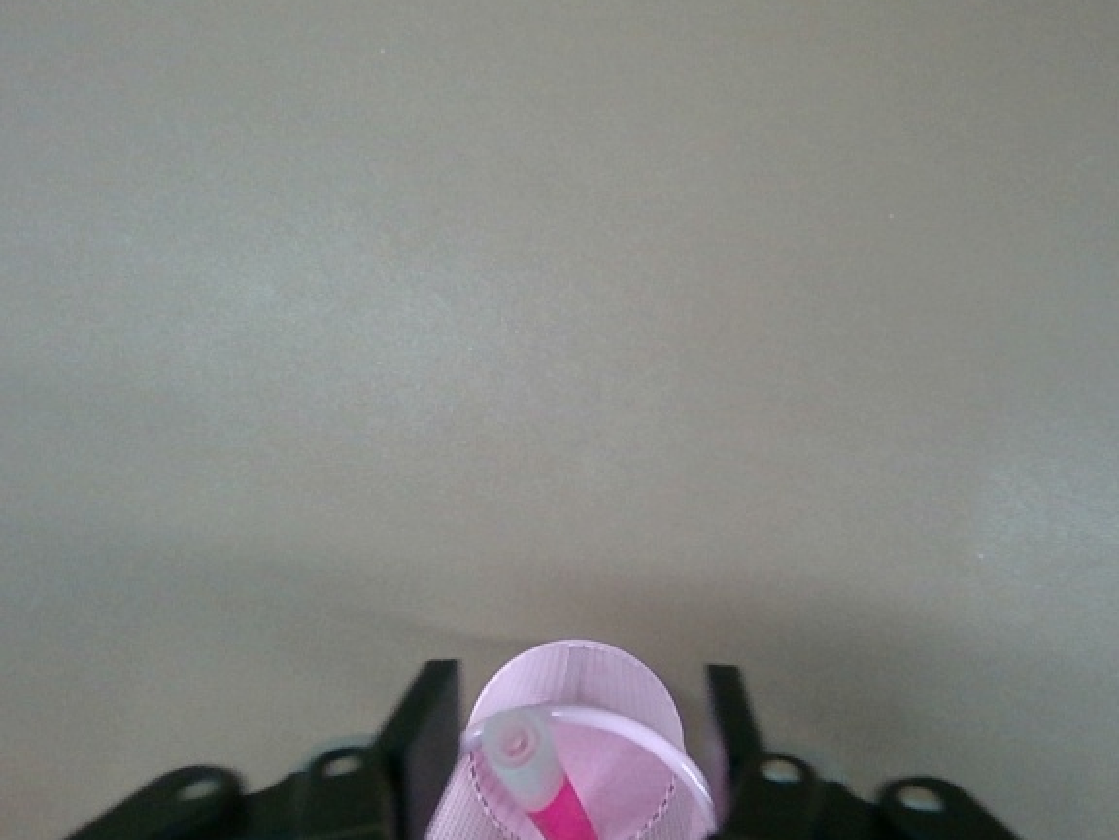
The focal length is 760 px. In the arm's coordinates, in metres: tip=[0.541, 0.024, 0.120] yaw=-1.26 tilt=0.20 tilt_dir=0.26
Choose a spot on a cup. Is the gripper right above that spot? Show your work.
Cup: at (632, 724)
Where the gripper would land: (585, 707)
Offset right in the picture ≈ 0.012 m
Offset up in the picture ≈ -0.004 m
Picture right, in the arm's axes = (cos(yaw), sin(yaw)) = (cos(-1.26), sin(-1.26)) = (0.306, -0.952)
Picture up, in the arm's axes = (-sin(yaw), cos(yaw)) = (0.952, 0.306)
Move = offset right · picture right + offset up · picture up = 0.012 · (0.306, -0.952) + (-0.004) · (0.952, 0.306) = (0.000, -0.013) m
Target = tip + move = (0.541, 0.024) + (0.000, -0.013) = (0.541, 0.011) m
Distance to move = √(0.000² + (-0.013)²) = 0.013 m
Lined up (within 0.02 m)? 0.013 < 0.02, so yes
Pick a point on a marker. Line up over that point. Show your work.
Marker: at (554, 811)
Where the gripper would land: (585, 707)
Offset right in the picture ≈ -0.009 m
Offset up in the picture ≈ -0.033 m
Picture right, in the arm's axes = (cos(yaw), sin(yaw)) = (cos(-1.26), sin(-1.26)) = (0.306, -0.952)
Picture up, in the arm's axes = (-sin(yaw), cos(yaw)) = (0.952, 0.306)
Move = offset right · picture right + offset up · picture up = -0.009 · (0.306, -0.952) + (-0.033) · (0.952, 0.306) = (-0.034, -0.002) m
Target = tip + move = (0.541, 0.024) + (-0.034, -0.002) = (0.507, 0.022) m
Distance to move = √((-0.034)² + (-0.002)²) = 0.034 m
Already lined up (within 0.02 m)? 0.034 ≥ 0.02, so no
